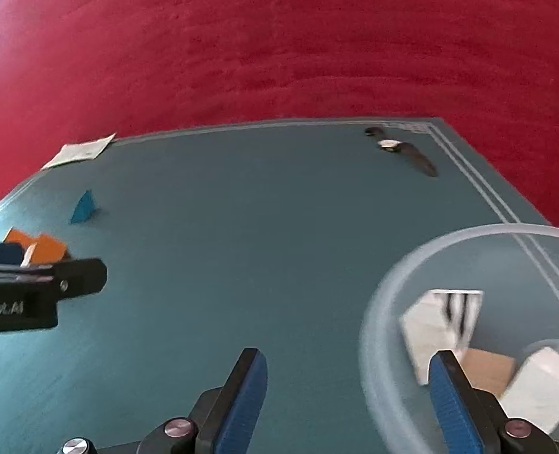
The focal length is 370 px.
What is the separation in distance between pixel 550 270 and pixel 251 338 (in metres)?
0.213

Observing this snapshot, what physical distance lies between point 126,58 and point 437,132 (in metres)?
0.603

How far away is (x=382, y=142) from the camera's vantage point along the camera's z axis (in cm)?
47.2

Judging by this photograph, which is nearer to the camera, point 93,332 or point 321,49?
point 93,332

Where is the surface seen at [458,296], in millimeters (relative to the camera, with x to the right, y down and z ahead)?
(91, 35, 170)

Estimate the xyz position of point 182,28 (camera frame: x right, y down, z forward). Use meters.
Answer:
(-0.196, -0.373, 0.605)

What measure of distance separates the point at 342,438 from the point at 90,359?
16.3cm

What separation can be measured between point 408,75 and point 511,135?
23.2 cm

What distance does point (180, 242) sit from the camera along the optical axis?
1.029 ft

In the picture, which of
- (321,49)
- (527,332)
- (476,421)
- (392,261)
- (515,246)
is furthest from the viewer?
(321,49)

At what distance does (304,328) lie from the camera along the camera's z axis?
211 mm

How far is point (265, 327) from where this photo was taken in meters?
0.215

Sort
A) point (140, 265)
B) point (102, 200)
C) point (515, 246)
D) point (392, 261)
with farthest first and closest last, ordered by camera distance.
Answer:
1. point (102, 200)
2. point (140, 265)
3. point (392, 261)
4. point (515, 246)

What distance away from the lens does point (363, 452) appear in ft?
0.450

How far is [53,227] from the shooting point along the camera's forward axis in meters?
0.385

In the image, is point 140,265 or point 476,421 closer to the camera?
point 476,421

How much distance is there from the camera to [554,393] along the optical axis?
0.359 feet

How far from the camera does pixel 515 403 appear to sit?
122 mm

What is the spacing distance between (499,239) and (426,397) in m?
0.126

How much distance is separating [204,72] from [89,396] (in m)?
0.600

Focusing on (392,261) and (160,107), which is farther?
(160,107)

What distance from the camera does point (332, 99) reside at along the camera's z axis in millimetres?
628

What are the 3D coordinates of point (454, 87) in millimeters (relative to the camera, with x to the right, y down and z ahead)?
(301, -260, 574)
